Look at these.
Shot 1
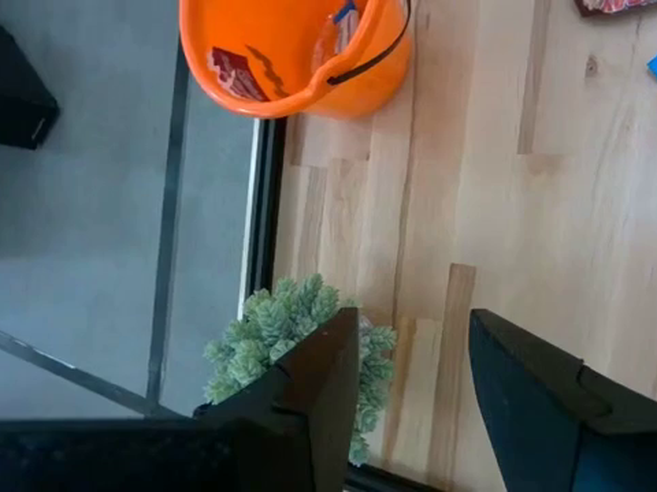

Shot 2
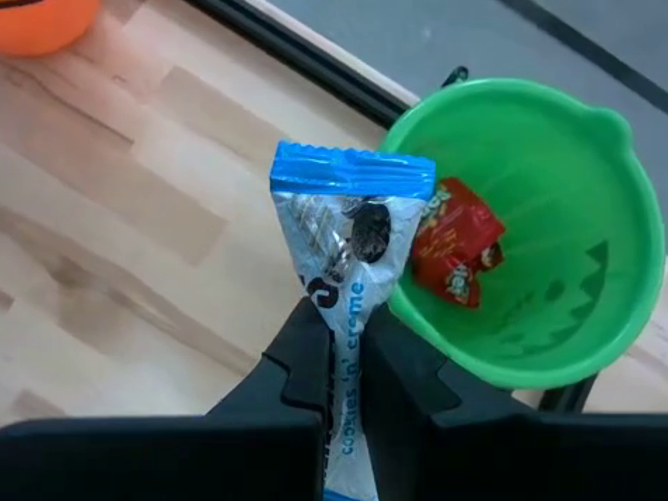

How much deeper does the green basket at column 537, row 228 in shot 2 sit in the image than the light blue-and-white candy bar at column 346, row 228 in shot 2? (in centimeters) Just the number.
23.2
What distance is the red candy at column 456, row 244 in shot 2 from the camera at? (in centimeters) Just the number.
32.7
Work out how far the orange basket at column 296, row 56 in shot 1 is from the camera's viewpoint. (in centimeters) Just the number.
42.0
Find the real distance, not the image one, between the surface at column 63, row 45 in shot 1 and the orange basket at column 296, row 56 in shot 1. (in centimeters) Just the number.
210.9
